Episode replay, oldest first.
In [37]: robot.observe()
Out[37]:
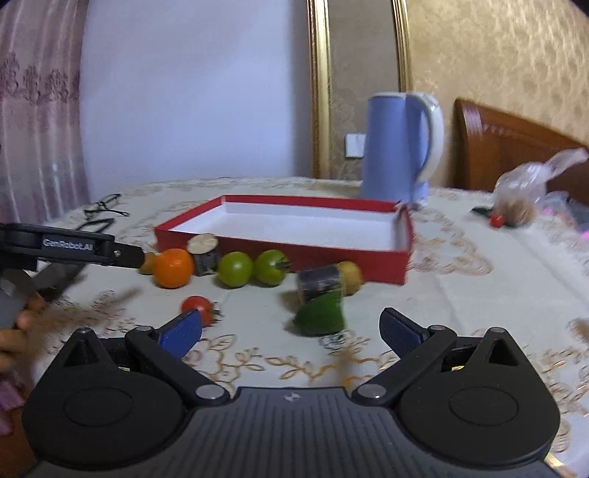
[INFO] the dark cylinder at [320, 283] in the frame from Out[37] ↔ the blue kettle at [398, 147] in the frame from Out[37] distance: 15.1 in
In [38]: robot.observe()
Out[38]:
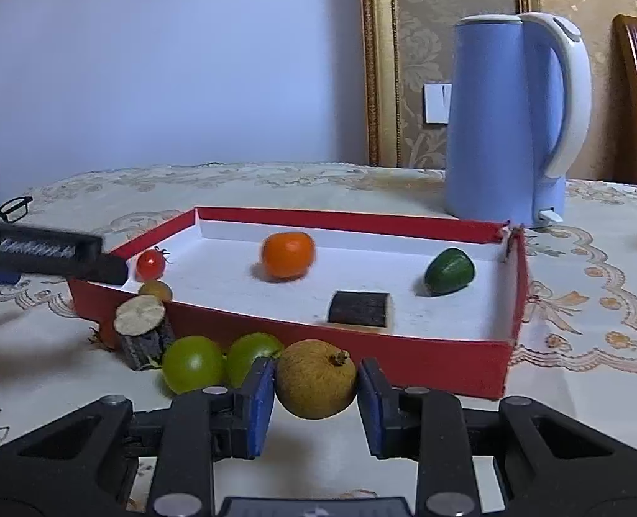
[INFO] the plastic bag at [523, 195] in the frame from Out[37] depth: 14.1 in
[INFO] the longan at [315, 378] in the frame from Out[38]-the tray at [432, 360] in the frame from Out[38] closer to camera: the longan
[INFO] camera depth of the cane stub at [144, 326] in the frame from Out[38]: 10.2 in
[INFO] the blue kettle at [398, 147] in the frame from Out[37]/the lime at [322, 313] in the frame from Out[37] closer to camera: the lime
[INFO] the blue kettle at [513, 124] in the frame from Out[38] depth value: 17.3 in
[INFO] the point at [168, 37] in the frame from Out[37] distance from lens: 36.1 in
